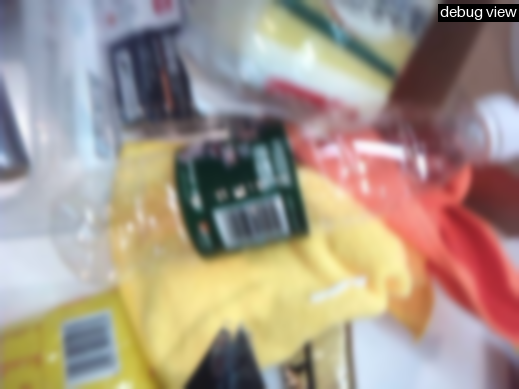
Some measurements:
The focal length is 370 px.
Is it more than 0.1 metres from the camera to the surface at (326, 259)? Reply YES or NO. YES
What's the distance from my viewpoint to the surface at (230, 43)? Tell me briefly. Approximately 0.155 metres.
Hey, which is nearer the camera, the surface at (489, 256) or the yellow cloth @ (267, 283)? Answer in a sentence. The yellow cloth @ (267, 283) sits closer.
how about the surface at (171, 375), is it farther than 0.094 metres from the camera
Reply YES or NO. YES
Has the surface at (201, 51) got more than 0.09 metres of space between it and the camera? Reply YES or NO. YES
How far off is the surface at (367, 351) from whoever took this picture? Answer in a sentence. That's 0.294 metres.
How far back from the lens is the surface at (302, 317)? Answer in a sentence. It's roughly 0.202 metres from the lens.
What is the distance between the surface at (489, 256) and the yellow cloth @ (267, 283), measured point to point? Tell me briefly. Somewhere around 0.150 metres.
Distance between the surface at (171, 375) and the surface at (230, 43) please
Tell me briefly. roughly 0.173 metres
